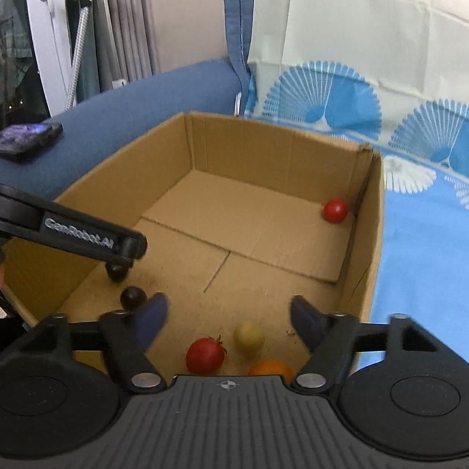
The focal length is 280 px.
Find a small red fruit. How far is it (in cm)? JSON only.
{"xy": [336, 211], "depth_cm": 34.2}
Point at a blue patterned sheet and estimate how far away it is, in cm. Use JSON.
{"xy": [456, 267], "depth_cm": 30.8}
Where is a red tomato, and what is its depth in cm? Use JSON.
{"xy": [205, 355], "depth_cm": 20.9}
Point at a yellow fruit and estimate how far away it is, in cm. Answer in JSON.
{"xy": [249, 336], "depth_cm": 22.8}
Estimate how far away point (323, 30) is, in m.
0.457
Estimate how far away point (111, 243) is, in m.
0.141
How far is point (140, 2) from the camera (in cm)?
70.6
